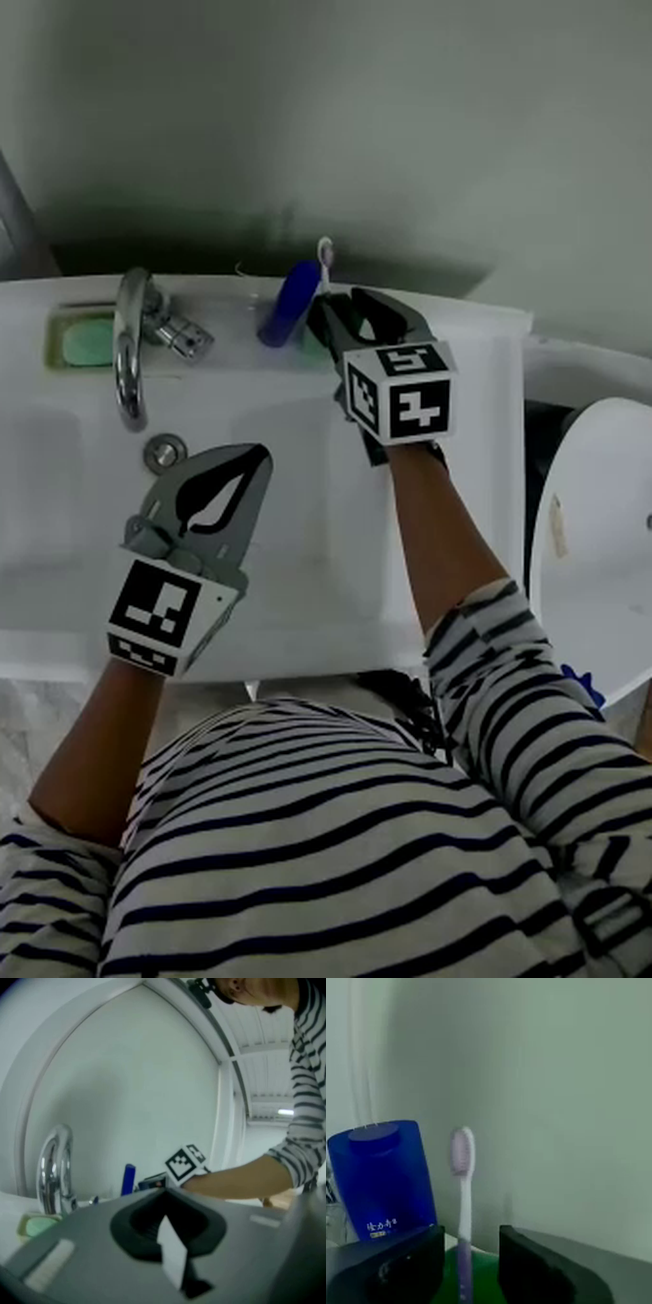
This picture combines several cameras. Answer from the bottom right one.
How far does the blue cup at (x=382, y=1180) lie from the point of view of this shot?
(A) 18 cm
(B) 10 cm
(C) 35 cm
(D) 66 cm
(B)
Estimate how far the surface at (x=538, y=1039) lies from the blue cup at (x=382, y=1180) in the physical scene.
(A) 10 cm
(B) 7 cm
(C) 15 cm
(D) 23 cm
(D)
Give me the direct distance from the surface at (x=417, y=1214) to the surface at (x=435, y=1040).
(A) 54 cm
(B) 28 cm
(B)
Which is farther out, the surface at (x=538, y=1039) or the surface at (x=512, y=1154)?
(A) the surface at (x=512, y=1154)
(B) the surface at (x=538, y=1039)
(A)
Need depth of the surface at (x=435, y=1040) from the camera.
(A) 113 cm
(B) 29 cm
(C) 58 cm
(B)
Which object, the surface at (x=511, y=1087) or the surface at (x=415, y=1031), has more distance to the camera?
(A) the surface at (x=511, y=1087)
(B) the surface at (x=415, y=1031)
(B)
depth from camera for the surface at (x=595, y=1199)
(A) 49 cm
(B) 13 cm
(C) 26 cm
(C)
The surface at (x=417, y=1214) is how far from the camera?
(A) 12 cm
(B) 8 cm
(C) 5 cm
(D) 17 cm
(A)
